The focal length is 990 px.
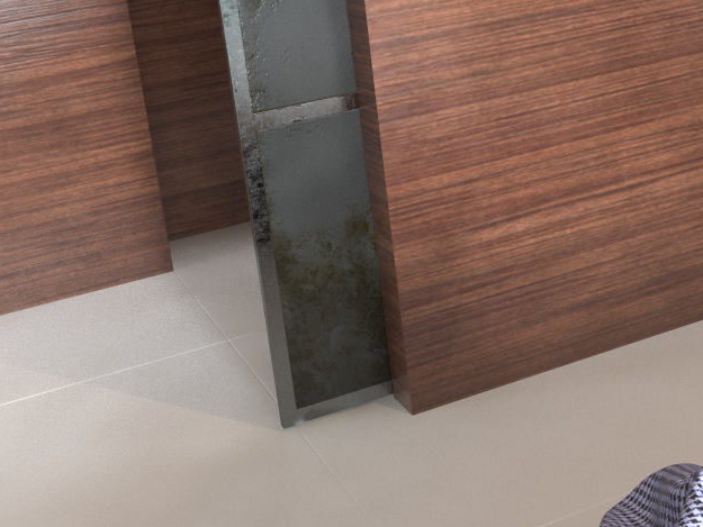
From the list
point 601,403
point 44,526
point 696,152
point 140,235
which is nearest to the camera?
point 44,526

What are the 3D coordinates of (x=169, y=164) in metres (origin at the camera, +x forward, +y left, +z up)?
(3.43, 0.64, 0.34)

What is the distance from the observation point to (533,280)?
2280 mm

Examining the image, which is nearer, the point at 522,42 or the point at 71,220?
the point at 522,42

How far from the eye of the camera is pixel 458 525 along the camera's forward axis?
74.3 inches

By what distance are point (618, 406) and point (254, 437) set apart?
0.78 m

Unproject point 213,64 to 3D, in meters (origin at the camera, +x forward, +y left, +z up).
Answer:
(3.38, 0.48, 0.69)

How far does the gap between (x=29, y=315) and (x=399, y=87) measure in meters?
1.57

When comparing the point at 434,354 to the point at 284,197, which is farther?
the point at 434,354

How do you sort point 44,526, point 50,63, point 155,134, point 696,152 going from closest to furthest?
point 44,526
point 696,152
point 50,63
point 155,134

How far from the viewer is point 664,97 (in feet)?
7.48

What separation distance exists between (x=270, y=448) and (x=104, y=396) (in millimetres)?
536

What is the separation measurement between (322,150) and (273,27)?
0.93 feet

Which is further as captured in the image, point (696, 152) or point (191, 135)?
point (191, 135)

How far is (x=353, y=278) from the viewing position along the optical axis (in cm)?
220

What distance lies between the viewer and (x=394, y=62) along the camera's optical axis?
6.50 ft

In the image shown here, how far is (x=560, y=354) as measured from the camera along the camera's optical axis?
2.37 meters

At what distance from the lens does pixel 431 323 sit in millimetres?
2201

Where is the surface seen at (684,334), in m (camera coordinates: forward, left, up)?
(2.46, -0.79, -0.16)

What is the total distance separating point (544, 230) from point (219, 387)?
87 cm

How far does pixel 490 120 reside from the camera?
2112 millimetres

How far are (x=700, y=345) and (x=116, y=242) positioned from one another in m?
1.73

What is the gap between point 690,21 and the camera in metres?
2.25
